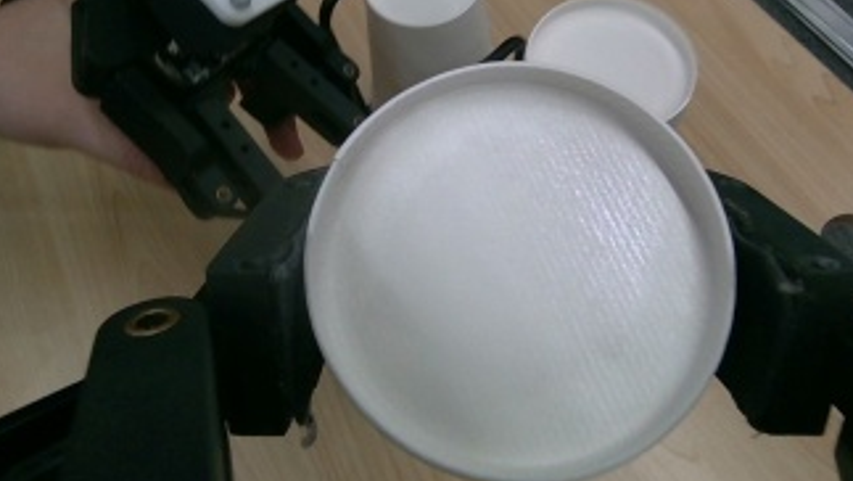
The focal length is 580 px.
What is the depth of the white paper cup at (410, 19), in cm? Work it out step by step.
Real size ≈ 5.3 cm
Endpoints: (367, 23), (483, 14)
Size in the image = √((483 - 367)² + (23 - 14)²) = 116 px
Depth = focal length × real size / size in the image = 580 × 5.3 / 116 = 26.5 cm
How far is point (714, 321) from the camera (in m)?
0.07
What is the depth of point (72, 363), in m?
0.34
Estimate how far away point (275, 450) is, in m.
0.31
